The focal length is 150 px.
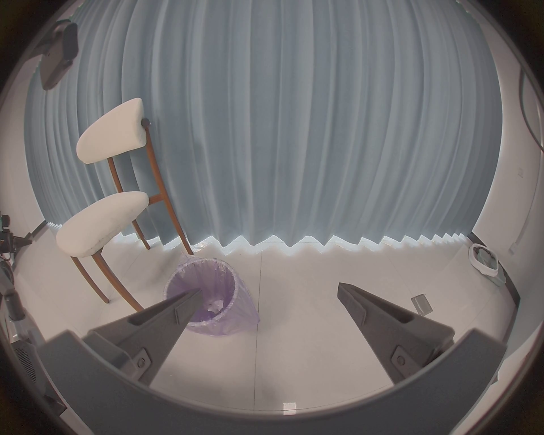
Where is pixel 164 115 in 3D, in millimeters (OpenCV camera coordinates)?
(-451, -435, 454)

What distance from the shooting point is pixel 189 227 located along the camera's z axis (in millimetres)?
759

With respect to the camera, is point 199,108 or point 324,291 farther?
point 324,291

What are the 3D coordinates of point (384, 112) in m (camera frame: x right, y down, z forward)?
(0.493, -0.457, 0.447)

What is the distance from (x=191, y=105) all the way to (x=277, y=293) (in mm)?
904

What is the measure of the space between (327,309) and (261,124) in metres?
0.803

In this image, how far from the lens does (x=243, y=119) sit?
0.478 metres

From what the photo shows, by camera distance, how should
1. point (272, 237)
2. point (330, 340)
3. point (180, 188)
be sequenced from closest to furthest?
point (330, 340) → point (180, 188) → point (272, 237)

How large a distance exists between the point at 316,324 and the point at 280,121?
2.749 feet

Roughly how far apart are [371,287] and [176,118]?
120.6 cm

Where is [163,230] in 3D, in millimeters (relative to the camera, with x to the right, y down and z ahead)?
(-645, 77, 754)

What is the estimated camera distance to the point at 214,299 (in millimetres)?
509

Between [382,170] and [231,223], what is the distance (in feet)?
2.677

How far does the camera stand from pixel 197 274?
46.0cm

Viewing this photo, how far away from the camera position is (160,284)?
588 millimetres

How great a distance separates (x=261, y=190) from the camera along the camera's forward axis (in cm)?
67.2

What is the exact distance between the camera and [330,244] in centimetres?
87.3

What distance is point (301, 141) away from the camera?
0.519m

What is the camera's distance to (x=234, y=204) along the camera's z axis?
2.491 feet

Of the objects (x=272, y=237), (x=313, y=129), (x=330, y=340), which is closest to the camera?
(x=330, y=340)

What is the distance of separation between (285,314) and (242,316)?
24.1 centimetres

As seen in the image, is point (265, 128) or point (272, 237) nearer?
point (265, 128)

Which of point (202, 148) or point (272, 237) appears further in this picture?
point (272, 237)
